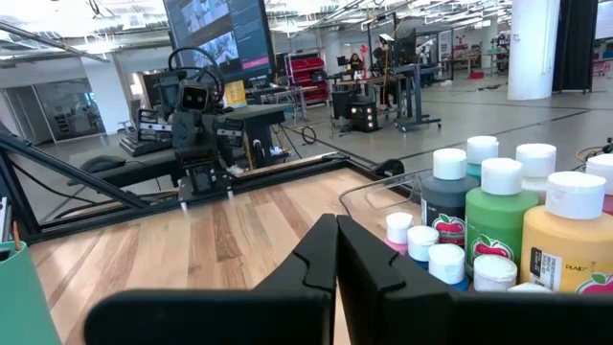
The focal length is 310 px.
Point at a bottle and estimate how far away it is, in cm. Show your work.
Pixel: (499, 202)
Edges: (501, 158), (501, 255)
Span in the image = 255 − 158 = 97 px
Physical span ≈ 7.1 cm
Depth = focal length × physical span / span in the image = 310 × 7.1 / 97 = 22.7 cm
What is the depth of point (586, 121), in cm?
398.7
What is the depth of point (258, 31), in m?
0.952
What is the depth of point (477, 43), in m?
6.226
